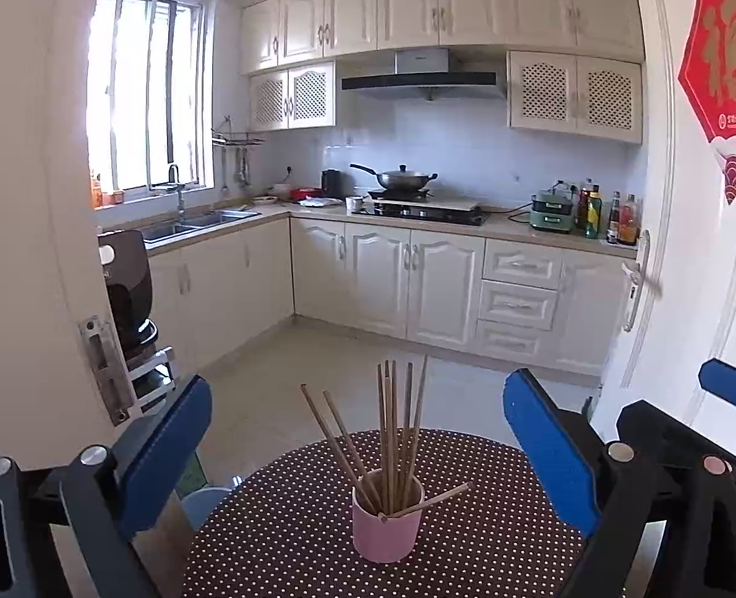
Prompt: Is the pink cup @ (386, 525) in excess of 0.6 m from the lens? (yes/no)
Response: no

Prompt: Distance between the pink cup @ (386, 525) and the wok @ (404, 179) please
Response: 1.99 m

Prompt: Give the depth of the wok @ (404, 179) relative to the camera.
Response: 2.11 m

